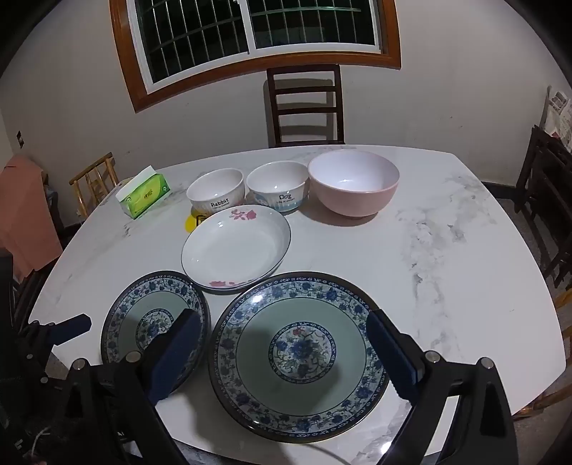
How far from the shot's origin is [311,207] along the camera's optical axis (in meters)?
0.394

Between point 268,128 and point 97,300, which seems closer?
point 97,300

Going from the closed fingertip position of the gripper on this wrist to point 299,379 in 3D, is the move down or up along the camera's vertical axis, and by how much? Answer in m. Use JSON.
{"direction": "down", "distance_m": 0.100}

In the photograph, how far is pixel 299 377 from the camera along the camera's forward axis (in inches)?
7.85

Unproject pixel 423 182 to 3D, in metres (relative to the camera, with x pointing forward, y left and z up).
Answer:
(0.415, -0.326, 0.151)

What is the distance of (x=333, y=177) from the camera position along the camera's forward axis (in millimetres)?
381

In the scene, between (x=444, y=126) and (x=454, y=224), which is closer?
(x=454, y=224)

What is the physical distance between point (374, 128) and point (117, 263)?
1293 millimetres

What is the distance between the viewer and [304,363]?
21.0cm

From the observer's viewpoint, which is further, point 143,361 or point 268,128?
point 268,128

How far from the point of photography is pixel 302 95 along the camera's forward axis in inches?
36.97

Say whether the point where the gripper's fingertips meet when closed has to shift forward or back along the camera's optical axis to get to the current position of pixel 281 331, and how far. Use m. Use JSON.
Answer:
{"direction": "forward", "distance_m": 0.110}

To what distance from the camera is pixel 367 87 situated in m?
0.861

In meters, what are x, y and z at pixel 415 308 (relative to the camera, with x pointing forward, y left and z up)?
(0.233, -0.168, -0.077)

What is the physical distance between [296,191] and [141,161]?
139.7 cm

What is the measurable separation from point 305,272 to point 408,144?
1.256m

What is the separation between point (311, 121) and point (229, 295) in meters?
1.089

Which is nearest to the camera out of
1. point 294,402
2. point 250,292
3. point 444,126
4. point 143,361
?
point 143,361

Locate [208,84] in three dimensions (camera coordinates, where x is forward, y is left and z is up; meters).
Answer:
(0.884, 0.392, 0.864)

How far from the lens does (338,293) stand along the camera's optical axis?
0.823 ft

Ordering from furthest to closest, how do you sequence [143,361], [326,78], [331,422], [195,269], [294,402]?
[326,78]
[195,269]
[294,402]
[331,422]
[143,361]

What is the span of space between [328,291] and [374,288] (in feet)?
0.210

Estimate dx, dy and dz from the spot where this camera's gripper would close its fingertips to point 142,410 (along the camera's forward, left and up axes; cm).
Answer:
(-8.7, 4.4, -1.3)

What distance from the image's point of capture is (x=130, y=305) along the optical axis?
0.282 metres

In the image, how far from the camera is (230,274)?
1.018ft

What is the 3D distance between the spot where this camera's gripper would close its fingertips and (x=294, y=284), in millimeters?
140

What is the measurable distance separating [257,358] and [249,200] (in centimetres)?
30.8
